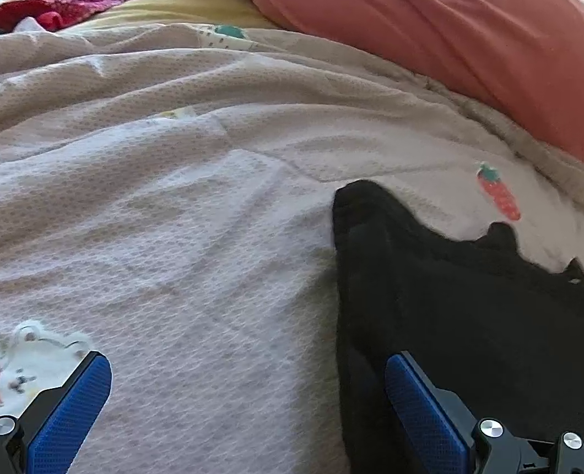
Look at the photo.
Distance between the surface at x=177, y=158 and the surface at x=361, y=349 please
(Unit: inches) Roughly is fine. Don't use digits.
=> Six inches
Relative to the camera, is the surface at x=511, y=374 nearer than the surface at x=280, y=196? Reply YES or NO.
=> YES
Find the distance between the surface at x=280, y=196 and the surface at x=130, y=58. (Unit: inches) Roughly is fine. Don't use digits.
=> Seven inches
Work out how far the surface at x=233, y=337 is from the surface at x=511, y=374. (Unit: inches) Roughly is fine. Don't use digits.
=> Six inches
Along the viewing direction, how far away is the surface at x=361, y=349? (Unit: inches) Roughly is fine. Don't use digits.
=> Five inches
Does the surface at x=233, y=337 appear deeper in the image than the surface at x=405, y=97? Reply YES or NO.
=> NO
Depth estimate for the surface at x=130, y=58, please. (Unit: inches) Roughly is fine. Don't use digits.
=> Nine inches
